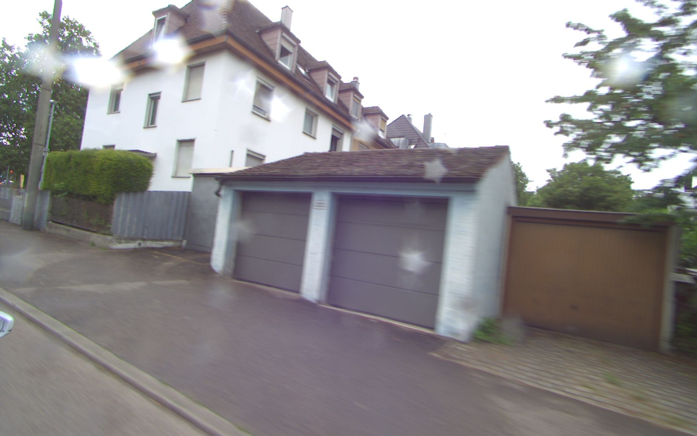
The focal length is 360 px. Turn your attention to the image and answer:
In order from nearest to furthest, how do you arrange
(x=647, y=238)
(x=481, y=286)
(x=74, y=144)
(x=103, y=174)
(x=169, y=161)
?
1. (x=481, y=286)
2. (x=647, y=238)
3. (x=103, y=174)
4. (x=169, y=161)
5. (x=74, y=144)

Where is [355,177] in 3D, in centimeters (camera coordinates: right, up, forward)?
(10, 89, 658)

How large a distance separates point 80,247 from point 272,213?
5276 millimetres

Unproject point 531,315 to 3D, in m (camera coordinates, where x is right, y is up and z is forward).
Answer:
(4.01, -1.88, 7.92)

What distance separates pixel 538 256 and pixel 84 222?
38.8 ft

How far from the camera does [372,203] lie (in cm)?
689

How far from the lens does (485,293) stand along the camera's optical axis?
675 centimetres

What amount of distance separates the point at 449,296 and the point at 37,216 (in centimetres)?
1304

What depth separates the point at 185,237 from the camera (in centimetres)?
1085

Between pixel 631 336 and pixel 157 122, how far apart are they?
16627mm

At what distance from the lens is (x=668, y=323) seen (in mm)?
6725

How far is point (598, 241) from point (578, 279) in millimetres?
880

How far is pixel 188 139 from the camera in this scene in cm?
1356

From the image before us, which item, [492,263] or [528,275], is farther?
[528,275]

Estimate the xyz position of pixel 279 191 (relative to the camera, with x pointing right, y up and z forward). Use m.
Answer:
(-1.53, 0.76, 7.73)

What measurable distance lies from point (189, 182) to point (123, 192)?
393 centimetres

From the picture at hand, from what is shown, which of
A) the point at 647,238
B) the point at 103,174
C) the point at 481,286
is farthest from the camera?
the point at 103,174

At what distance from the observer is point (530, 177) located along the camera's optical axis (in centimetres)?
3144

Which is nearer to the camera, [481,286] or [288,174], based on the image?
[481,286]

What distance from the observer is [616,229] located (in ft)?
24.0

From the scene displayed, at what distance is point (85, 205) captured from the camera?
32.9 ft

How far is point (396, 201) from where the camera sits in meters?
6.61

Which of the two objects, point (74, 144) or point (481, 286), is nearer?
point (481, 286)
